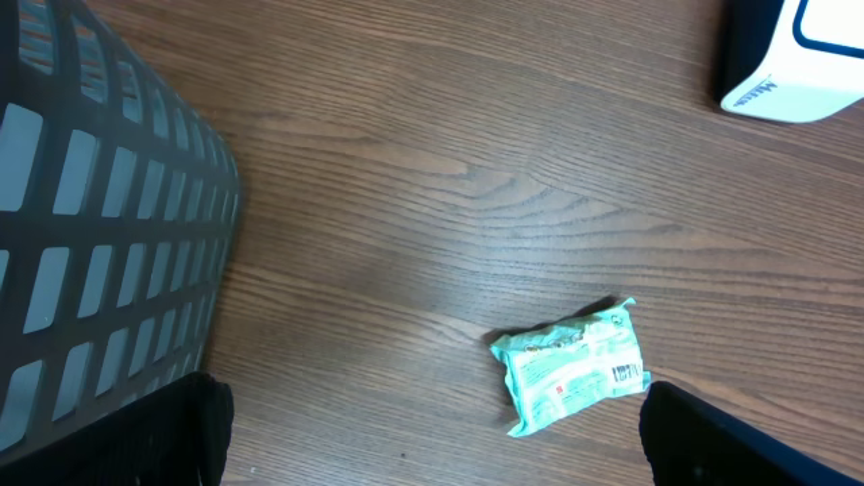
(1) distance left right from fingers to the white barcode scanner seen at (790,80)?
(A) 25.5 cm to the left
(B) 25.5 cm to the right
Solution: (B) 25.5 cm to the right
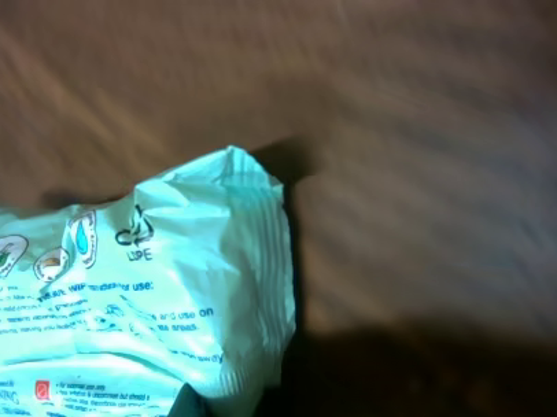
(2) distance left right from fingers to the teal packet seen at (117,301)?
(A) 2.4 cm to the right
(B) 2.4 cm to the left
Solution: (B) 2.4 cm to the left
